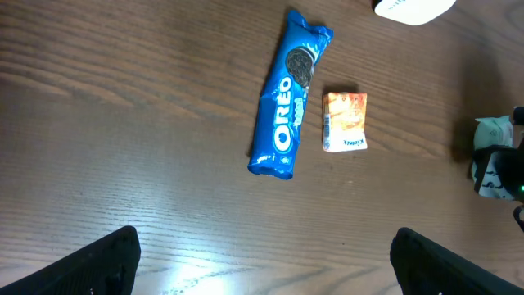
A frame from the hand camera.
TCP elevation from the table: 23.4 centimeters
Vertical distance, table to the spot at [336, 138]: 2.7 centimeters
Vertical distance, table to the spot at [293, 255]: 0.0 centimeters
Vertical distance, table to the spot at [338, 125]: 2.8 centimeters
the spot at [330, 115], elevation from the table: 2.5 centimeters
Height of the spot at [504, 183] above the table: 8.3 centimeters
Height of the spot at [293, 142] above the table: 2.9 centimeters
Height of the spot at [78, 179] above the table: 0.0 centimeters
